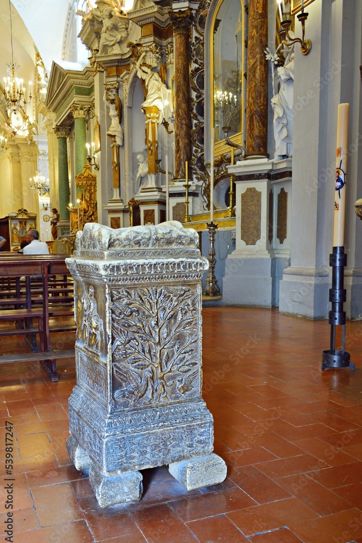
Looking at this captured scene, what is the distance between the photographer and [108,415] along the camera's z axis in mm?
1834

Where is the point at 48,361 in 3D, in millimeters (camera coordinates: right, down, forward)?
(-1131, 766, 3947)

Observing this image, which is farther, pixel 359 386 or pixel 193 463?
pixel 359 386

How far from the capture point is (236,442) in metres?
2.33

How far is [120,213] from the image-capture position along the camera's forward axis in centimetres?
1326

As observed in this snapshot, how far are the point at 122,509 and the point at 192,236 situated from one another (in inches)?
43.8

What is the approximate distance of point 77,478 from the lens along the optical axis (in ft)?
6.65

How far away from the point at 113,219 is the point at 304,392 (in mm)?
10956

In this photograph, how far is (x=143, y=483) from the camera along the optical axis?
196 centimetres

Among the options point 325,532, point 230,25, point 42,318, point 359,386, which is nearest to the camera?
point 325,532

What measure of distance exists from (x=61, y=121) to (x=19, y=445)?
18482 mm

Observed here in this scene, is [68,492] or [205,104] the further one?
[205,104]

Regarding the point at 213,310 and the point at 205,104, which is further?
the point at 205,104

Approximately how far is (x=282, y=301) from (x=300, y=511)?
186 inches

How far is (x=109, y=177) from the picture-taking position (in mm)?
13819

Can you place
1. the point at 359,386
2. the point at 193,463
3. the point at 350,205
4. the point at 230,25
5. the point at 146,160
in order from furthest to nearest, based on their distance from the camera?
the point at 146,160 > the point at 230,25 > the point at 350,205 > the point at 359,386 > the point at 193,463

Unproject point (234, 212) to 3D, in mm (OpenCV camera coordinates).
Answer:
(964, -1075, 8401)

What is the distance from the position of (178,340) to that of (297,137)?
5064 millimetres

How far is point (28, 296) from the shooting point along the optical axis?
5.00m

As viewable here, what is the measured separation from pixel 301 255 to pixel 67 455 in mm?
4631

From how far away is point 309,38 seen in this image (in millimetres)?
6074

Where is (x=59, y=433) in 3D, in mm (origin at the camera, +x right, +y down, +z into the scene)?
(-661, 881, 2506)

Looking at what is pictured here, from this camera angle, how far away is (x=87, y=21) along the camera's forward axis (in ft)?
43.7
